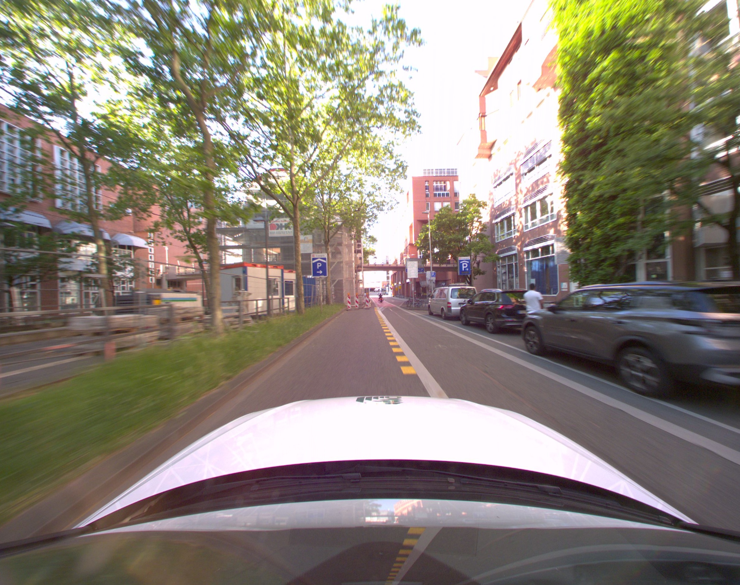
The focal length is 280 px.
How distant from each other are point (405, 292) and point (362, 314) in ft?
161

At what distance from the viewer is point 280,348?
721 cm

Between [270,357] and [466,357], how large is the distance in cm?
454

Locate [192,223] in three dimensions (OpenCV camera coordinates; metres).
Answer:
(-4.56, -1.66, 6.91)

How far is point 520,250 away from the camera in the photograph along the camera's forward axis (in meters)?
23.5

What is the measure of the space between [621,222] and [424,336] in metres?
10.1

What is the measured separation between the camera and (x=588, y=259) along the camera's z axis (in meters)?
13.9

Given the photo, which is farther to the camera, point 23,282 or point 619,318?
point 23,282

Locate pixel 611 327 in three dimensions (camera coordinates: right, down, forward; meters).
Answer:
(3.88, 0.59, 4.53)

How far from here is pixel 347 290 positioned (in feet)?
104

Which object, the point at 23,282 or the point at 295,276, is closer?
the point at 295,276

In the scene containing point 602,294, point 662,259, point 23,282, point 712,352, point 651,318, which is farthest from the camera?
point 23,282

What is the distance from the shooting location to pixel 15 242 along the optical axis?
66.6 ft

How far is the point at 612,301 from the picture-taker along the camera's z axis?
5.09 meters

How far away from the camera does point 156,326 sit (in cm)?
669

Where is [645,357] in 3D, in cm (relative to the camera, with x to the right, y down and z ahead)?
(386, 94, 396)

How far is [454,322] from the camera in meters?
14.0

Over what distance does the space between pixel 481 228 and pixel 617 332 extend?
23.7 m

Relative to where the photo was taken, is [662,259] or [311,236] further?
[311,236]

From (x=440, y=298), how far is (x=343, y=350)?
10.3 meters

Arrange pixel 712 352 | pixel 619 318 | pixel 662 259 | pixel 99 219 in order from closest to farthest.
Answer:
pixel 712 352
pixel 619 318
pixel 662 259
pixel 99 219

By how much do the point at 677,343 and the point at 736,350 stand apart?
532 mm

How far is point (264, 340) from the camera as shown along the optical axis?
274 inches
